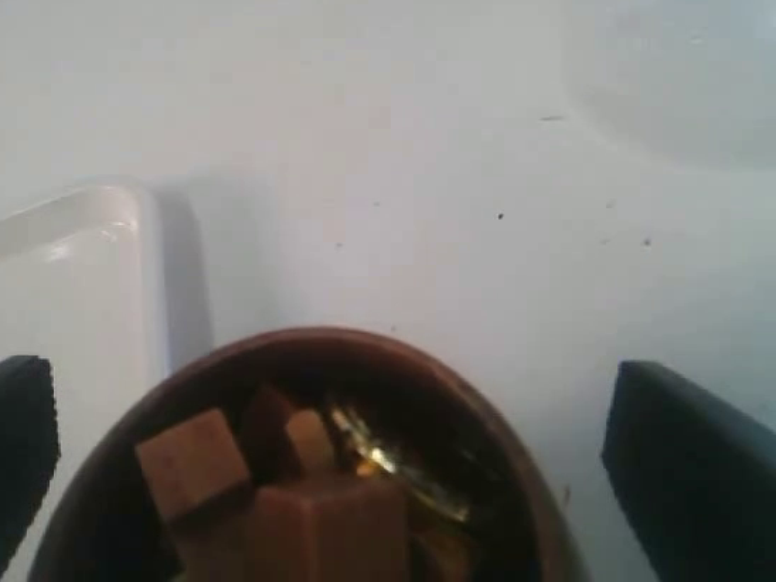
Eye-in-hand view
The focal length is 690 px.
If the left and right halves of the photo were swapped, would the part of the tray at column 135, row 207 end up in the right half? Yes.
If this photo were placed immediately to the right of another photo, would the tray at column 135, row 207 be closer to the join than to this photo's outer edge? Yes.
